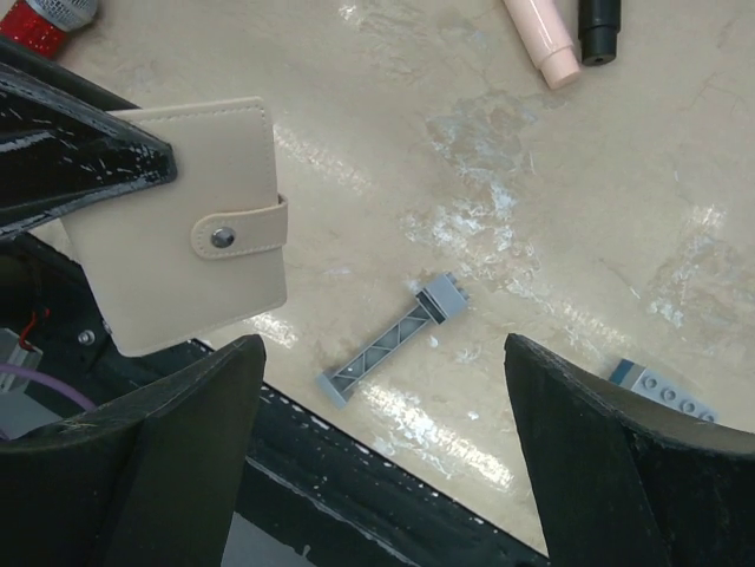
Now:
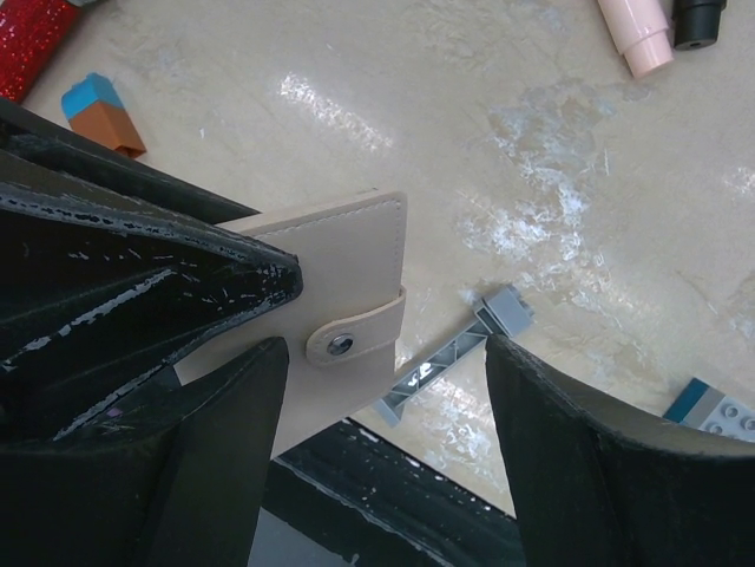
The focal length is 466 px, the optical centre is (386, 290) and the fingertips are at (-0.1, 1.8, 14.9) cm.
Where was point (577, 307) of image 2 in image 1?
[512, 294]
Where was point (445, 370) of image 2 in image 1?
[389, 353]
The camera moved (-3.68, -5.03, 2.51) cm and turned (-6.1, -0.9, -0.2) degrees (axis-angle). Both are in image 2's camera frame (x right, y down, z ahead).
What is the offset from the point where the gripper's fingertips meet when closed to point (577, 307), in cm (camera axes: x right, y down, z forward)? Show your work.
Same point in image 1: (512, 294)
Lens distortion: small
With the camera's turn undone = (512, 294) rotated by (6.1, 0.9, 0.2) degrees = (521, 245)
Shift in y = 245 - 307 = -62 px
Pixels from centre = 245 - 290 = -45 px
Depth = (focal length * move down - pixels from centre * move ahead) / shift = (466 * (-5.03) - (-45) * 2.51) / (-62) = (-2343.98 - (-112.95)) / (-62) = -2231.03 / (-62) = 36.0 cm
Right of the camera = (x - centre x) * depth / focal length = (577 - 386) * 36.0 / 466 = 14.8 cm
Down from the camera = (y - centre y) * depth / focal length = (307 - 290) * 36.0 / 466 = 1.3 cm
Offset = (right, down, depth) - fingertips = (14.8, 1.3, 36.0) - (-0.1, 1.8, 14.9) = (14.9, -0.5, 21.1) cm
Would closing now pinch that exact spot? no
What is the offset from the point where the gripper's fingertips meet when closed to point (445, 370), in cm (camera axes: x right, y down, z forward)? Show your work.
Same point in image 1: (389, 353)
Lens distortion: small
With the camera's turn undone = (389, 353) rotated by (6.1, 0.9, 0.2) degrees = (396, 303)
Shift in y = 303 - 370 = -67 px
Pixels from centre = 303 - 290 = 13 px
Depth = (focal length * move down - pixels from centre * move ahead) / shift = (466 * (-5.03) - 13 * 2.51) / (-67) = (-2343.98 - 32.63) / (-67) = -2376.61 / (-67) = 35.5 cm
Right of the camera = (x - centre x) * depth / focal length = (445 - 386) * 35.5 / 466 = 4.5 cm
Down from the camera = (y - centre y) * depth / focal length = (370 - 290) * 35.5 / 466 = 6.1 cm
Offset = (right, down, depth) - fingertips = (4.5, 6.1, 35.5) - (-0.1, 1.8, 14.9) = (4.6, 4.3, 20.6) cm
Would closing now pinch that exact spot? no
